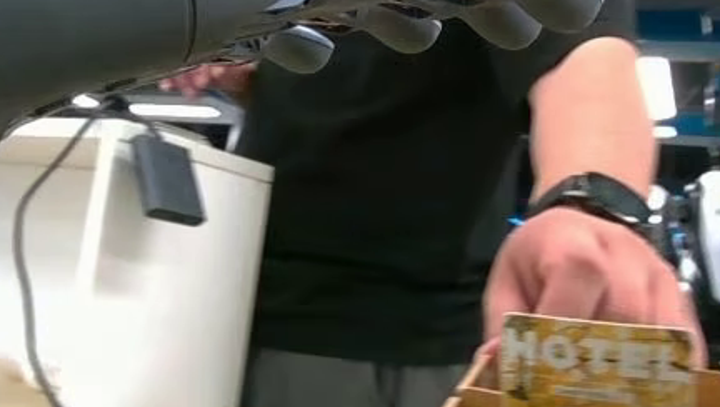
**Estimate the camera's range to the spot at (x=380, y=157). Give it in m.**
0.662 m

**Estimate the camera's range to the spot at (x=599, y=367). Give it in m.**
0.186 m

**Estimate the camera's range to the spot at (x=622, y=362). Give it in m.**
0.183 m

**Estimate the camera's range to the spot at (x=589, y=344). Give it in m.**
0.186 m

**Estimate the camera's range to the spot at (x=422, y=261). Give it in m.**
0.654 m

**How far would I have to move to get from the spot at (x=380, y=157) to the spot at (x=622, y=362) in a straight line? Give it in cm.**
48.9 cm

